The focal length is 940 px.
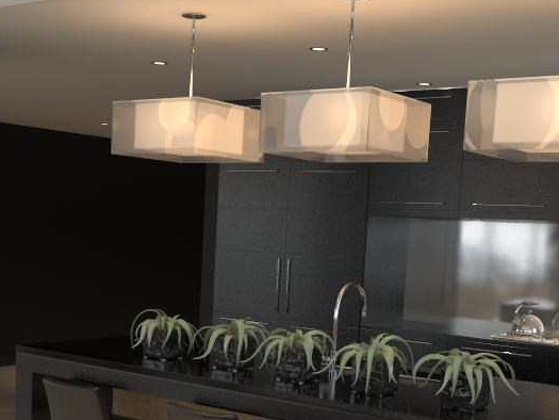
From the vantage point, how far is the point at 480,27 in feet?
15.9

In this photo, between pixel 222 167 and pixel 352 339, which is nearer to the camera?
pixel 352 339

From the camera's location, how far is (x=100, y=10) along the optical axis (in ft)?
15.7

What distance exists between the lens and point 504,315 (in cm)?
717

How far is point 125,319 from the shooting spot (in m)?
12.2

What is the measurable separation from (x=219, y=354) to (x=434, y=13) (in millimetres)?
1866

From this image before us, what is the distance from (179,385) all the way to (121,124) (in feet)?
4.56

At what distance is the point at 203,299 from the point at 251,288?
0.53 meters

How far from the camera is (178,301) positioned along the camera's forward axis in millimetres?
13020

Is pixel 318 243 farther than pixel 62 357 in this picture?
Yes

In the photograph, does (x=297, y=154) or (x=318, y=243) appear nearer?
(x=297, y=154)

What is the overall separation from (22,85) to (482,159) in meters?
3.60

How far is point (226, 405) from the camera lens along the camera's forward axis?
3872 mm

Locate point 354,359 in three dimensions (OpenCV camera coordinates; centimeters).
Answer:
(31, 61, 381)

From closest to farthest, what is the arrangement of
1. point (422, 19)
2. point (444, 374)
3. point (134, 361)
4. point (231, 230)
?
point (444, 374) → point (134, 361) → point (422, 19) → point (231, 230)

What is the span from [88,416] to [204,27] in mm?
2127

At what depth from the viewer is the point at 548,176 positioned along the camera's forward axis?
6.34m

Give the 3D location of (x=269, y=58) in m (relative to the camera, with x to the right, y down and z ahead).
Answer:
(-0.06, -0.91, 5.91)

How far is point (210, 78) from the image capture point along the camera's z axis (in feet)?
22.3

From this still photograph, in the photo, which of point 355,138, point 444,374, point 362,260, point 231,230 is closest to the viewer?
point 444,374

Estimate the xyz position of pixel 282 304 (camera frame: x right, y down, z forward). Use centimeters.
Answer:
(3, 75, 748)

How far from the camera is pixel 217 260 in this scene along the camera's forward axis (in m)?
7.87

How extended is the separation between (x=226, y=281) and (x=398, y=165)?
179cm
